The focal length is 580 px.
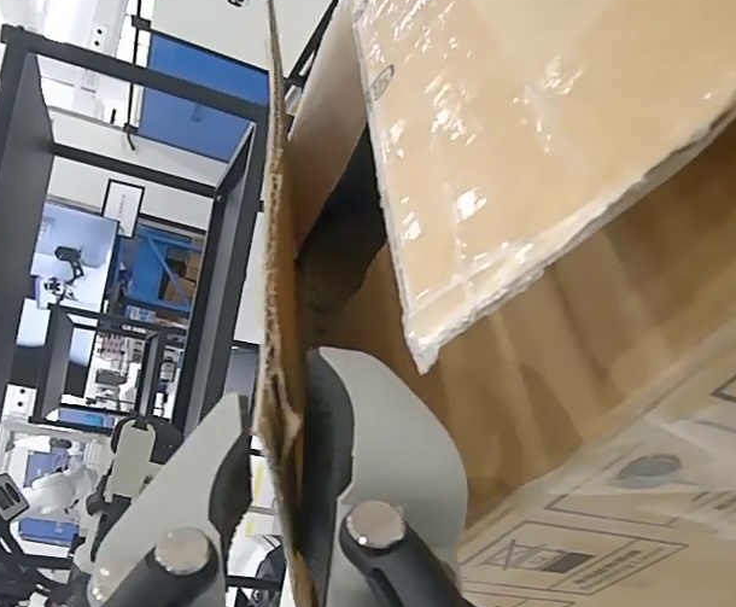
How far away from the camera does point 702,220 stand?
0.09 meters

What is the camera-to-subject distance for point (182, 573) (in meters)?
0.07

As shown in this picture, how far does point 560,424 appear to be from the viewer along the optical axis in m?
0.11

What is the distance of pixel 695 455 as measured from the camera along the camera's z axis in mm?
107

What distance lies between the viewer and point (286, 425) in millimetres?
113

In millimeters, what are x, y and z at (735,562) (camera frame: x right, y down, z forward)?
(92, 66, 149)

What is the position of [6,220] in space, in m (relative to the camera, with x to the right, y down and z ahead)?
(-0.499, -0.108, 0.763)

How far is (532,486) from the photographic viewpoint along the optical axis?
108 millimetres

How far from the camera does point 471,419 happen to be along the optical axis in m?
0.12

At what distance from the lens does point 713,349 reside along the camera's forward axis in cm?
8.7

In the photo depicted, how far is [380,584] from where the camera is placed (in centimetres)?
7.4

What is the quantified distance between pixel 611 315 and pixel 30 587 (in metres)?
0.42

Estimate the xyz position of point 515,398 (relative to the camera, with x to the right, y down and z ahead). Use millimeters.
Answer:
(28, 20, 116)
